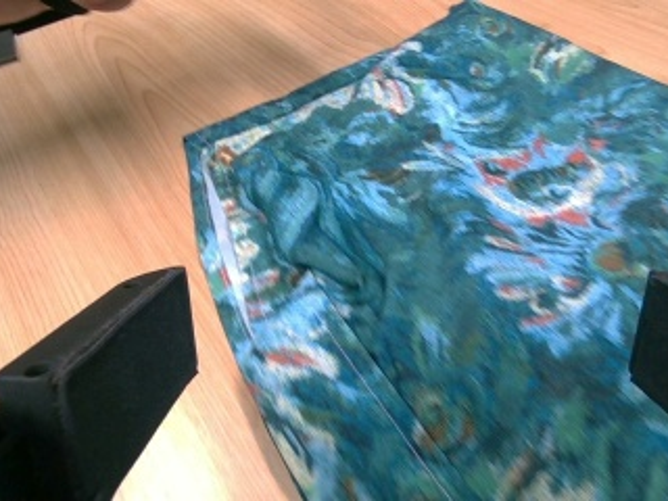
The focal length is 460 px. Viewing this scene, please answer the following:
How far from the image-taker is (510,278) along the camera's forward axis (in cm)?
15.4

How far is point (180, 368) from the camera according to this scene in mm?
85

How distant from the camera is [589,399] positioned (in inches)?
4.84

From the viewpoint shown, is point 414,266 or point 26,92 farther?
point 26,92

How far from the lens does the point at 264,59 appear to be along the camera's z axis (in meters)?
0.287

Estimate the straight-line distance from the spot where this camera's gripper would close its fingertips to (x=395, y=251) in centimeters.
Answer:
6.2

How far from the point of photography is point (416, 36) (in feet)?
0.812

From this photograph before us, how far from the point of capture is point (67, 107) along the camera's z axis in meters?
0.274

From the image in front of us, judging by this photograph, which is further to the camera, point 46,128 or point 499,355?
point 46,128

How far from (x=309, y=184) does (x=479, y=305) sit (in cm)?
8.8

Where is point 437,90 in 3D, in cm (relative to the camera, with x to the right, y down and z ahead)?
(5.2, -8.0, 22.5)

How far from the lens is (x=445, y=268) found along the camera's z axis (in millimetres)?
158

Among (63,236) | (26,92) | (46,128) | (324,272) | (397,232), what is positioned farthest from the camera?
(26,92)

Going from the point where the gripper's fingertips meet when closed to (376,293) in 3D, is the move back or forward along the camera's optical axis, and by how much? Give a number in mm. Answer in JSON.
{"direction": "forward", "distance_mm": 39}

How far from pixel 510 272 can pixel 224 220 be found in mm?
122

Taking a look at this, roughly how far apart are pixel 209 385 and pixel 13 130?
0.675ft

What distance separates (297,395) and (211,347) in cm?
4.5

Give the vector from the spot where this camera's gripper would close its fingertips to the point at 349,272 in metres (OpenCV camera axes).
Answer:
(-0.012, 0.001, 0.041)

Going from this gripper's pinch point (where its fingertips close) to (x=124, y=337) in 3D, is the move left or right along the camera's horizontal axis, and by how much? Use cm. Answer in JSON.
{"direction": "left", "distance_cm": 4.8}

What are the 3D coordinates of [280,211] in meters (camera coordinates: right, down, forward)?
(-0.020, -0.015, 0.180)

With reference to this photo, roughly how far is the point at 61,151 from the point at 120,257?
9.1cm

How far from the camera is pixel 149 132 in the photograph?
9.96 inches

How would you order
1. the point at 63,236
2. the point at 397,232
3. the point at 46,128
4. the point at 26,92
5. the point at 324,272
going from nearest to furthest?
the point at 324,272, the point at 397,232, the point at 63,236, the point at 46,128, the point at 26,92

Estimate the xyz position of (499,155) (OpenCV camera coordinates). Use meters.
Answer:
(0.077, -0.044, 0.205)

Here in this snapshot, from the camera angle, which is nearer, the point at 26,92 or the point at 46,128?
the point at 46,128

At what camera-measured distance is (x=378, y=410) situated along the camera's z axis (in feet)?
0.429
